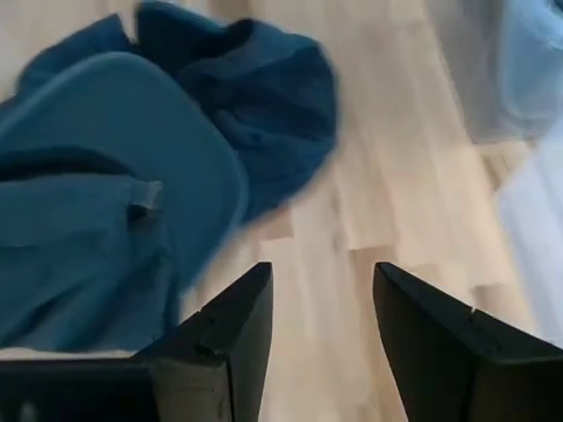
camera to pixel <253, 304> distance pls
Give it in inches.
3.0
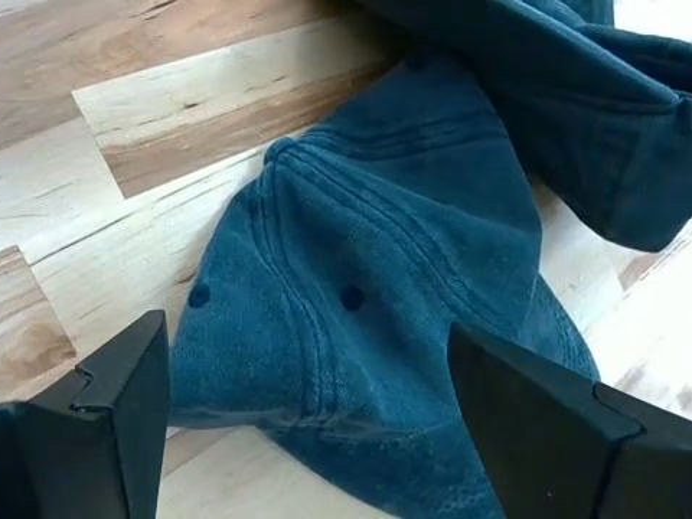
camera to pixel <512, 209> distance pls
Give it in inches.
7.5
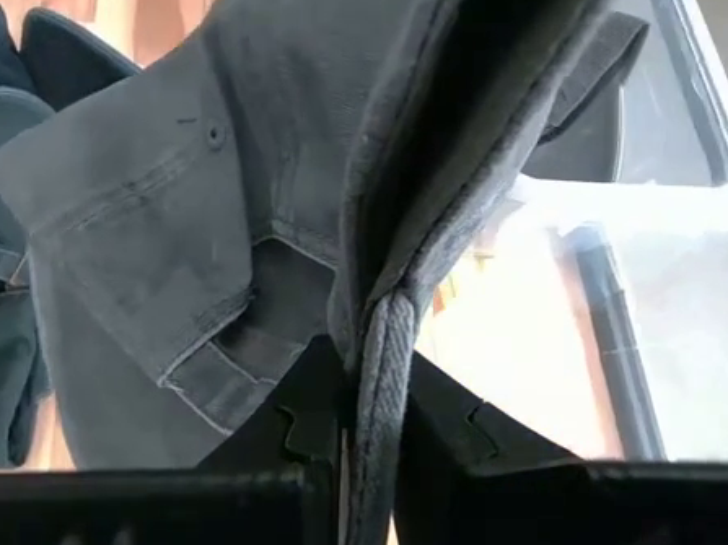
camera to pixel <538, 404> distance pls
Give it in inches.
16.6
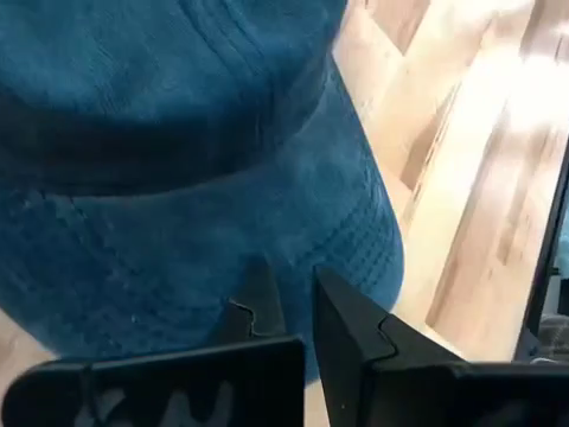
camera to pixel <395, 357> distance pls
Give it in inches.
2.5
